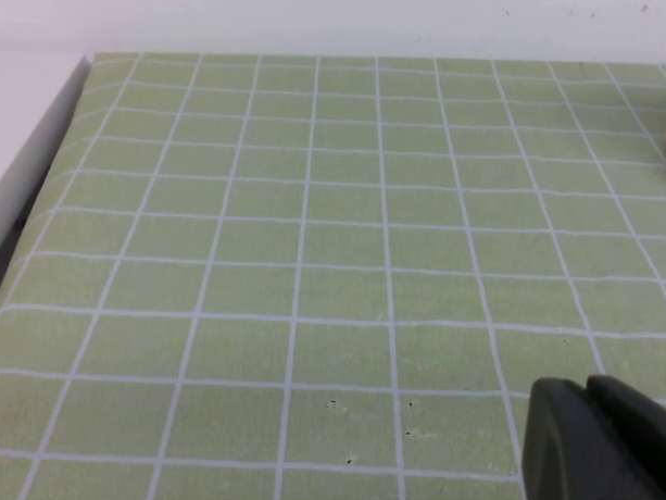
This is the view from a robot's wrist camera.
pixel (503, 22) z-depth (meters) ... 0.568
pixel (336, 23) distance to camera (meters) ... 0.566
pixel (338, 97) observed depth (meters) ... 0.512
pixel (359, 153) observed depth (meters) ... 0.453
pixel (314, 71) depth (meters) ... 0.544
